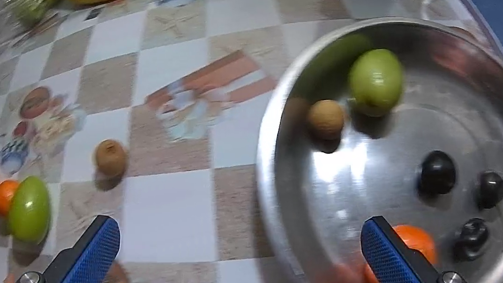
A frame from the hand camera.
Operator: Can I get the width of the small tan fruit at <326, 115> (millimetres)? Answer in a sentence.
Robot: The true width of the small tan fruit at <326, 115> is 23 millimetres.
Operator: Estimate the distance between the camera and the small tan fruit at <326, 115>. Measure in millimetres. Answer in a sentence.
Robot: From the lens, the small tan fruit at <326, 115> is about 170 millimetres away.
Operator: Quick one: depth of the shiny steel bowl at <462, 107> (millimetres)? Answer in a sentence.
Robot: The shiny steel bowl at <462, 107> is at a depth of 176 millimetres.
